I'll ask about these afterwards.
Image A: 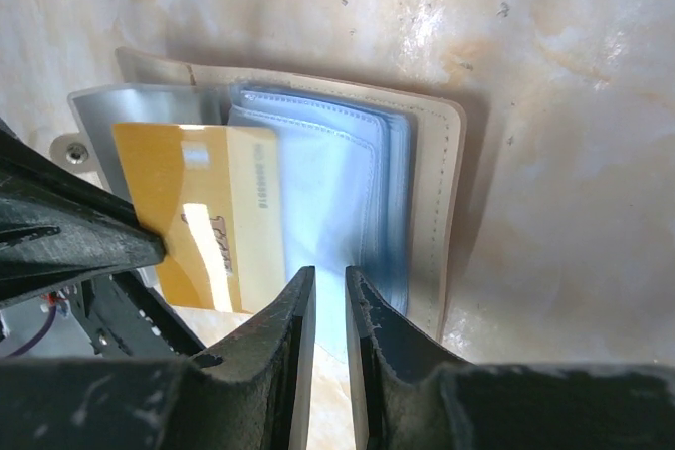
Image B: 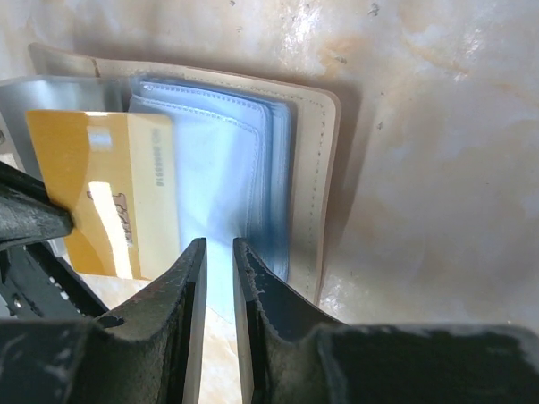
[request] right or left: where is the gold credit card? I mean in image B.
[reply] left
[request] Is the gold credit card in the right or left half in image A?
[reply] left
